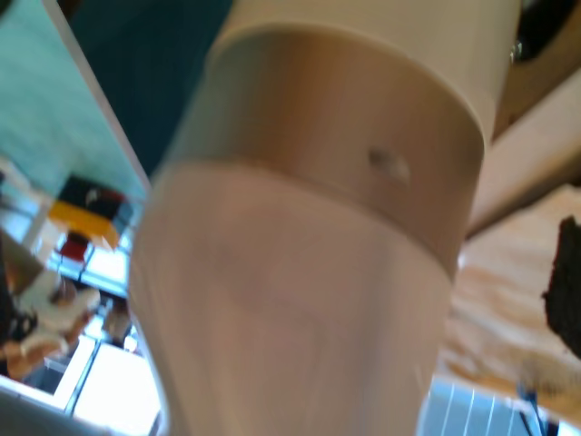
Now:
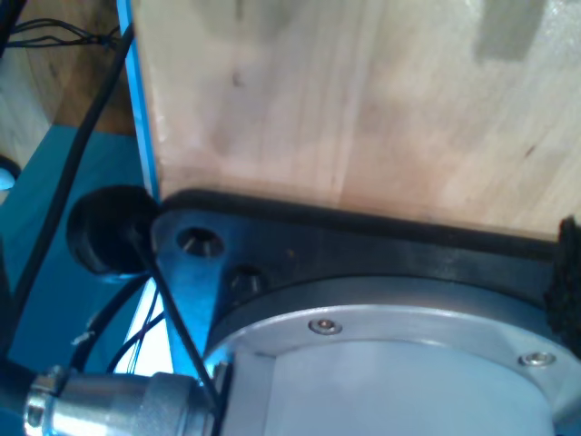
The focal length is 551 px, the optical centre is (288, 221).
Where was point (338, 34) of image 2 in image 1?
out of view
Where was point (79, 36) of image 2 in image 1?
out of view
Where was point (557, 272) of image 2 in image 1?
moved
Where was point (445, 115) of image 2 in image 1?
out of view
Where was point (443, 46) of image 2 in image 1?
out of view
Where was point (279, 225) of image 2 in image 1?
out of view
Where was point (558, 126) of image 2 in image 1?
out of view
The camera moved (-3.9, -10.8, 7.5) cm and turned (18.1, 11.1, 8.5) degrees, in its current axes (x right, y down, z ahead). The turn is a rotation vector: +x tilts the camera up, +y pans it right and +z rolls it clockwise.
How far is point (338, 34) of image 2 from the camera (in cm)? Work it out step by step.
Same point in image 1: out of view, so can't triangulate
Depth by eye ≈ 9.4 cm
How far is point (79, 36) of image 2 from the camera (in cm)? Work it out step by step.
Same point in image 1: out of view, so can't triangulate
Depth by eye ≈ 111.7 cm
